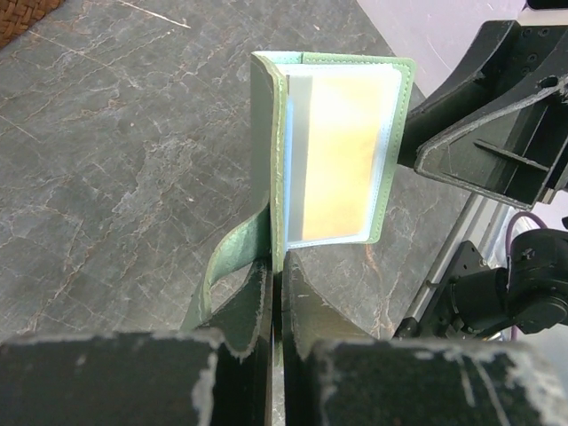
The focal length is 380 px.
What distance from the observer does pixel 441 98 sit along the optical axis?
215mm

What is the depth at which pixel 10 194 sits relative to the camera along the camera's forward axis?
0.786 feet

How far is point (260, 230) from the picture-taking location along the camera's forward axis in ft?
0.420

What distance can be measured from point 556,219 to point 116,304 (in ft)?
2.269

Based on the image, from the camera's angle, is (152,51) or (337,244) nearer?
(152,51)

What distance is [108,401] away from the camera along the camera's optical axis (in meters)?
0.031

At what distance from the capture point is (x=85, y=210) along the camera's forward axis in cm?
26.2

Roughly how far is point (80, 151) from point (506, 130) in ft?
0.895

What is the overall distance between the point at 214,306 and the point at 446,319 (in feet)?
0.909

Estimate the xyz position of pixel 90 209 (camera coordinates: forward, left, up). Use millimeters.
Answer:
(264, 134, 2)

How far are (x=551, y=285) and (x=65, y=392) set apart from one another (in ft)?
1.342

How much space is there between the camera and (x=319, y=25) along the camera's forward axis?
518 mm

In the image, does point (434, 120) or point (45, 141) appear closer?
point (434, 120)

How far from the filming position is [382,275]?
408 mm

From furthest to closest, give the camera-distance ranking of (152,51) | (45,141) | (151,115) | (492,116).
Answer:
(152,51) → (151,115) → (45,141) → (492,116)

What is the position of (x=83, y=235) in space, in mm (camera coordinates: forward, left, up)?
(255, 134, -15)

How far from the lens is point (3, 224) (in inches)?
9.12
